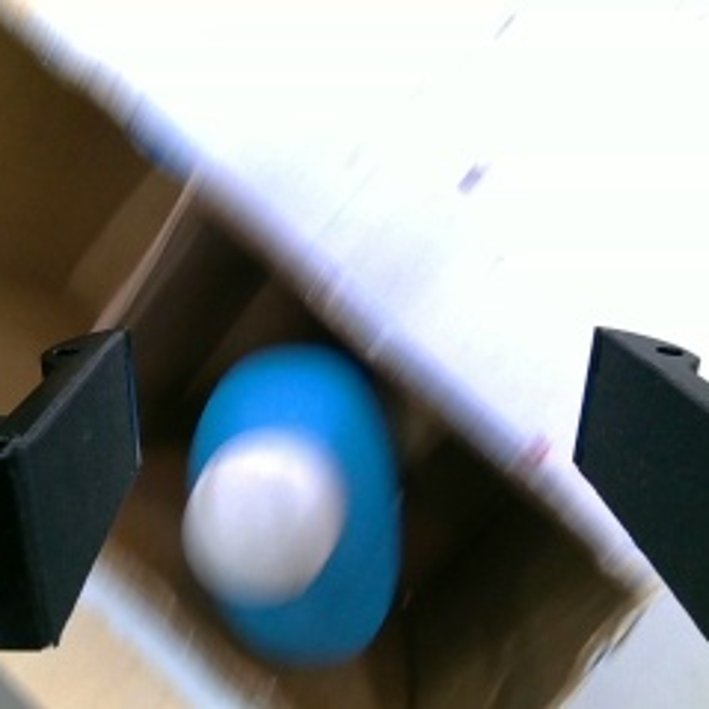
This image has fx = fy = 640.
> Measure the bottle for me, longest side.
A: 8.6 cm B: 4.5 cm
A: 8.6 cm
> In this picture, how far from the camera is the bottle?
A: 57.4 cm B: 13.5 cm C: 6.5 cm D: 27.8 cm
B: 13.5 cm
